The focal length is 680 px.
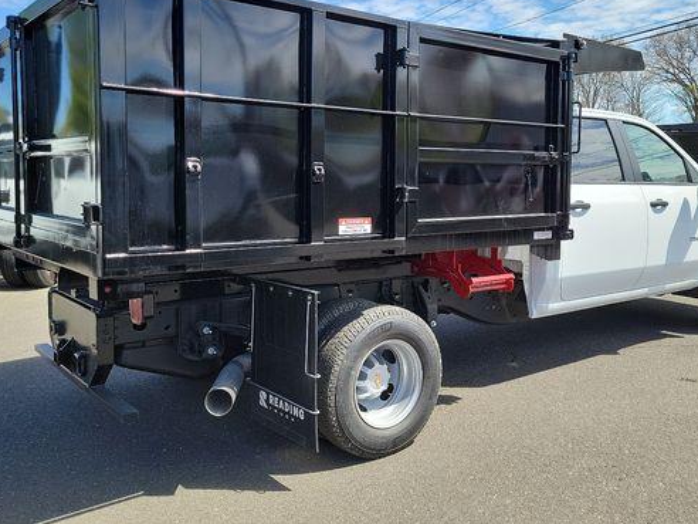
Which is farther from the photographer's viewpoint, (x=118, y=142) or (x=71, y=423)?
(x=71, y=423)

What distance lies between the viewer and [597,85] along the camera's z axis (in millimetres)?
55085

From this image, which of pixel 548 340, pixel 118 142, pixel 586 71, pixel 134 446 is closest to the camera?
pixel 118 142

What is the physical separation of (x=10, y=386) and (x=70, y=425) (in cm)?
106

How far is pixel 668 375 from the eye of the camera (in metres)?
5.61

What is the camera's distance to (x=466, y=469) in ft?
12.9

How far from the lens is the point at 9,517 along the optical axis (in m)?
3.41

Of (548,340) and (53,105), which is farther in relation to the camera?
(548,340)

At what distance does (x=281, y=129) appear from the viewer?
3.51 meters

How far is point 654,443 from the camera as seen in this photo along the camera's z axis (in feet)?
14.0

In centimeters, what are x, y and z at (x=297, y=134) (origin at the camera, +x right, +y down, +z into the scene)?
(-27, -67, 357)

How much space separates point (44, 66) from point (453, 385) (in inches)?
143

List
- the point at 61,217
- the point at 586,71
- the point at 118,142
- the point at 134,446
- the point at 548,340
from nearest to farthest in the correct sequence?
the point at 118,142 → the point at 61,217 → the point at 134,446 → the point at 586,71 → the point at 548,340

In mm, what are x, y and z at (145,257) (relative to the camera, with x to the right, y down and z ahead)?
(-944, -21, 3178)

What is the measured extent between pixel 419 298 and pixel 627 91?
62.7 metres

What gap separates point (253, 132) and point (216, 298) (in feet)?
3.45

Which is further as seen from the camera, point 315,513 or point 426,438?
point 426,438

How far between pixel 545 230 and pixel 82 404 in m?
3.54

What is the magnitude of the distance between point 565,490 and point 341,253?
1.74m

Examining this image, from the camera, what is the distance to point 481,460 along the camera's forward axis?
403 cm

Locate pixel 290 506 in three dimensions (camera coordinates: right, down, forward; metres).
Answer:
(-0.30, 1.24, 3.54)

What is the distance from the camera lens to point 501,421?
4650 mm

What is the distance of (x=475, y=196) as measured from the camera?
14.4 feet
